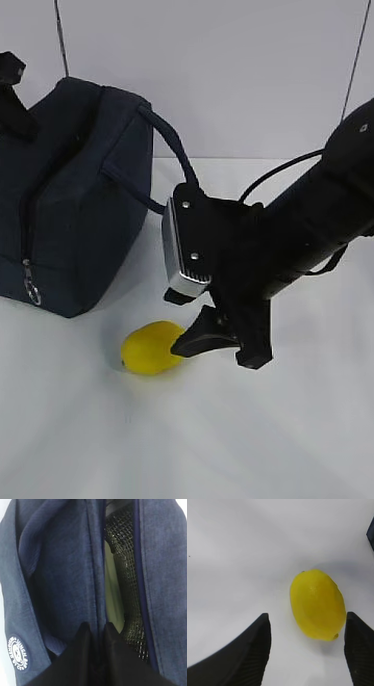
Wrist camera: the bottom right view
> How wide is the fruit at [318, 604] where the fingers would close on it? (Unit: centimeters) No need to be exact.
Probably around 5 cm.
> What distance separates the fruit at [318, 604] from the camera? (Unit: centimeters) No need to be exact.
Maybe 17 cm.
